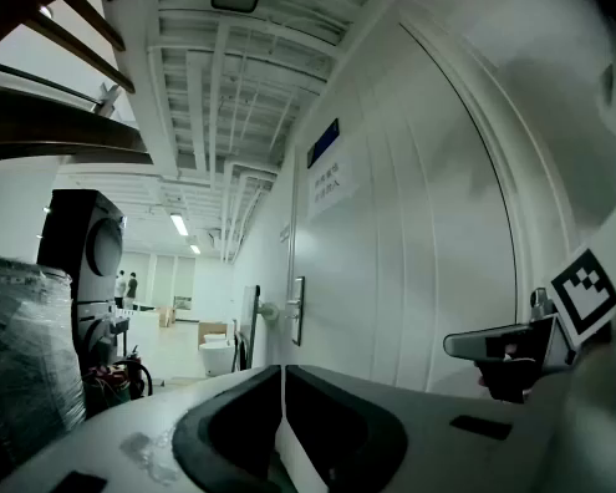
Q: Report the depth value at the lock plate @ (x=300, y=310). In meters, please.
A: 0.831 m
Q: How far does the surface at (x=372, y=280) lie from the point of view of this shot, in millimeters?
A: 510 mm
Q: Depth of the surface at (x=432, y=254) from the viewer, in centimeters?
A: 37.5 cm
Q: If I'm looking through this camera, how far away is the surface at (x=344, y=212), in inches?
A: 27.0 in
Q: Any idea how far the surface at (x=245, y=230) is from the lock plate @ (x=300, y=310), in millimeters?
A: 3029 mm
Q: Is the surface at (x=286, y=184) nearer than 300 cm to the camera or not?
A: yes
